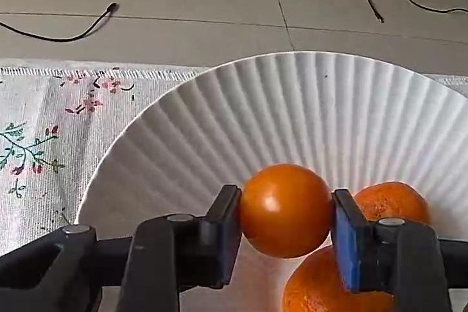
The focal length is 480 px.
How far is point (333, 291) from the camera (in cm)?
14.6
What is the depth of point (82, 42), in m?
0.745
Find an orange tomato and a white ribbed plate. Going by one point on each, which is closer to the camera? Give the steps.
Orange tomato: pixel (286, 204), depth ≈ 13.2 cm
White ribbed plate: pixel (354, 120), depth ≈ 22.1 cm
Comparison: 13.2 < 22.1
Closer: orange tomato
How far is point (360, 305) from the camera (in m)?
0.142
